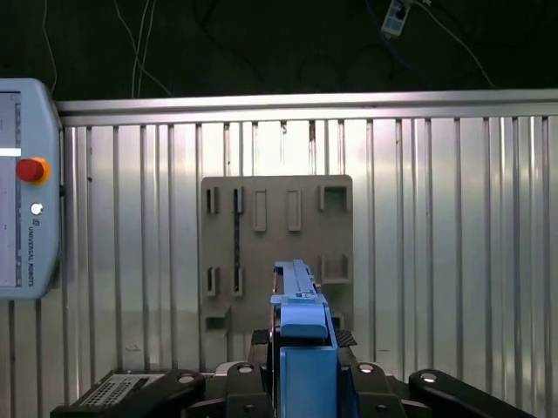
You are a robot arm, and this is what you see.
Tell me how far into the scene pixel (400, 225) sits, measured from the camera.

Looks like 473 millimetres.

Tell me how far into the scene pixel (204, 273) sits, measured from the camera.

Looks like 455 millimetres.

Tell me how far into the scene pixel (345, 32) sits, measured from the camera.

Looks like 1288 millimetres.

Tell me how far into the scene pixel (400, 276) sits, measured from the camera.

Looks like 472 millimetres.

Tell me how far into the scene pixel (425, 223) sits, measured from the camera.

Looks like 471 millimetres.

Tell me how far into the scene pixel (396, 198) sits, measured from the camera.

Looks like 473 millimetres.

